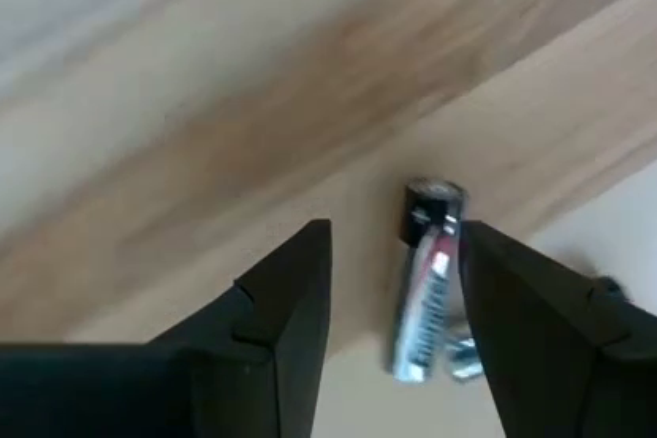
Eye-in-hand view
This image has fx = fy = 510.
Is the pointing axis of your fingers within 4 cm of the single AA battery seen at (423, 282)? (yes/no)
yes
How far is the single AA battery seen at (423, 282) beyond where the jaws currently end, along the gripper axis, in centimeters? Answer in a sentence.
To be level with the single AA battery seen at (423, 282), the gripper must still advance 1.2 cm.
